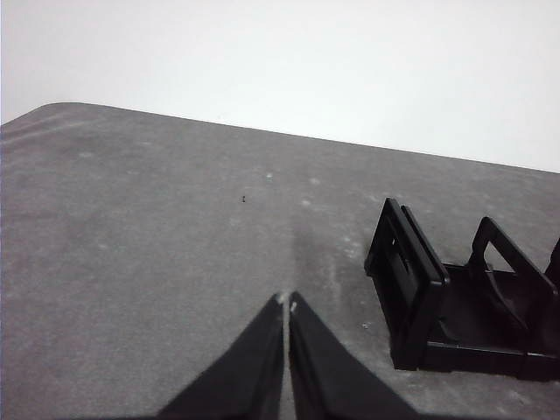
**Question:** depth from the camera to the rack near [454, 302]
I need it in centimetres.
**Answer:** It's about 35.6 centimetres away.

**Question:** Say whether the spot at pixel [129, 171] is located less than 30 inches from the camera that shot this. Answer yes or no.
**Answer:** yes

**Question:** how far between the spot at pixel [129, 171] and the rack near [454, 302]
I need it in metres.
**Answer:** Straight line: 0.398 metres.

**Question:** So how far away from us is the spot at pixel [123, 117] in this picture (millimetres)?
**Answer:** That's 670 millimetres.

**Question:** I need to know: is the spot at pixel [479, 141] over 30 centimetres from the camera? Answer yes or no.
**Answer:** yes

